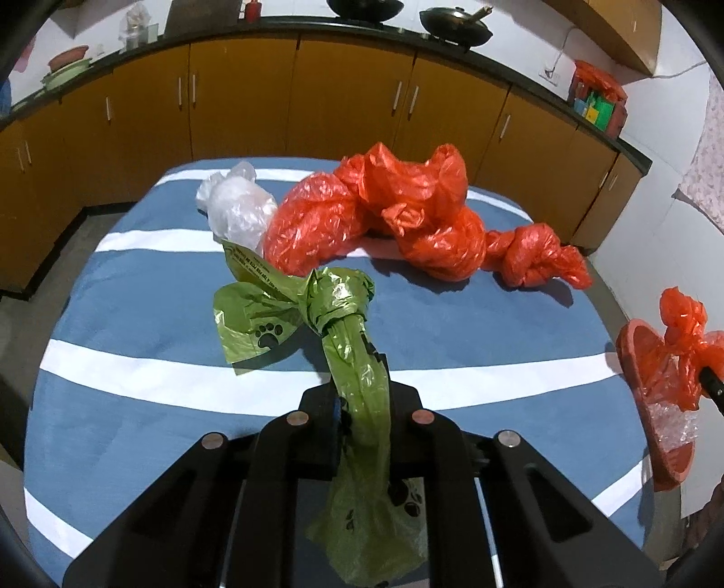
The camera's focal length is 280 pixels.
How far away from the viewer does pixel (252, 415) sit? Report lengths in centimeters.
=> ~13.2 centimeters.
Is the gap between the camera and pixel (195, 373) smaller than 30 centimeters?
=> Yes.
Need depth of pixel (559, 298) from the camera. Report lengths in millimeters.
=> ~247 millimeters.
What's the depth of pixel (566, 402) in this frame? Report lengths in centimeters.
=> ~16.6 centimeters.
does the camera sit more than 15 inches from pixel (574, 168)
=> Yes.
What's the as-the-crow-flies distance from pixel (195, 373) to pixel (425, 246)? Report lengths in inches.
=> ~6.8 inches.
